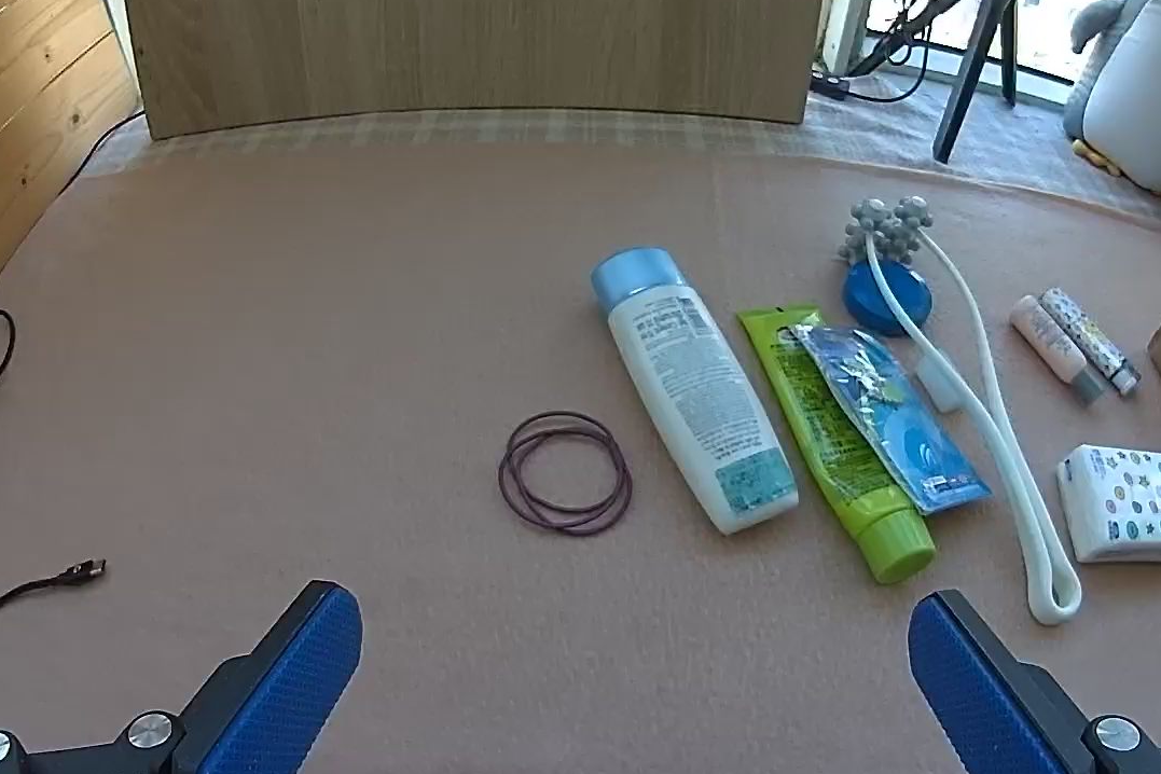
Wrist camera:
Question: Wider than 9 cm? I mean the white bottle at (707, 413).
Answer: No

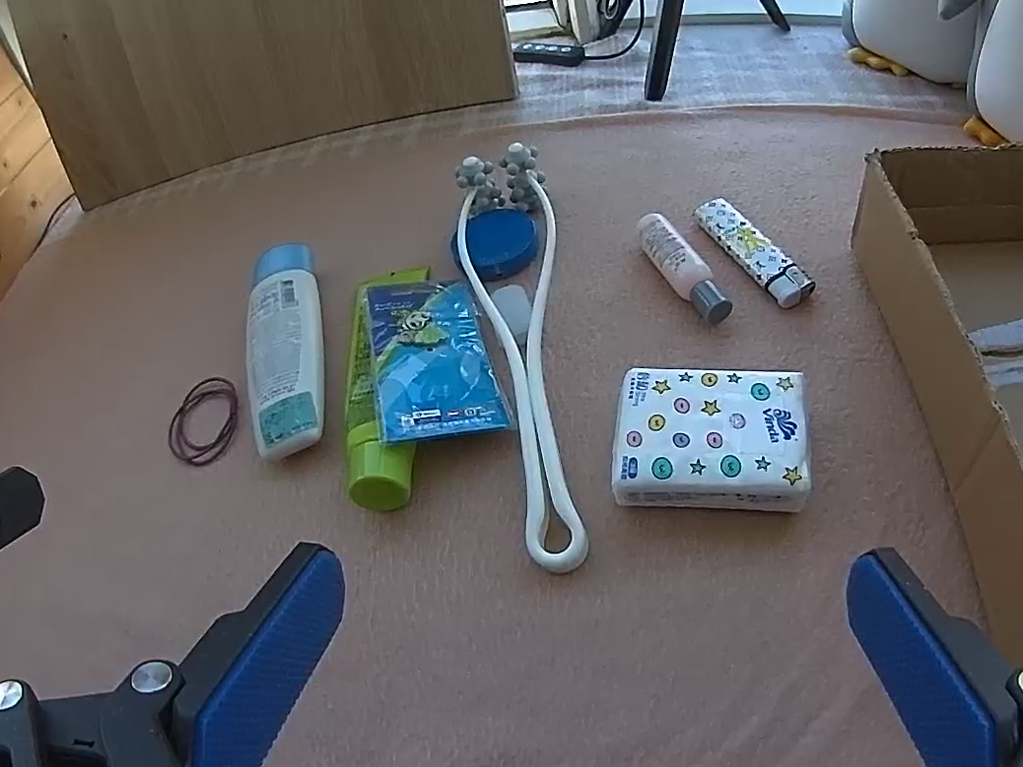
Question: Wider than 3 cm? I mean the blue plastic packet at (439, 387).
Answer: Yes

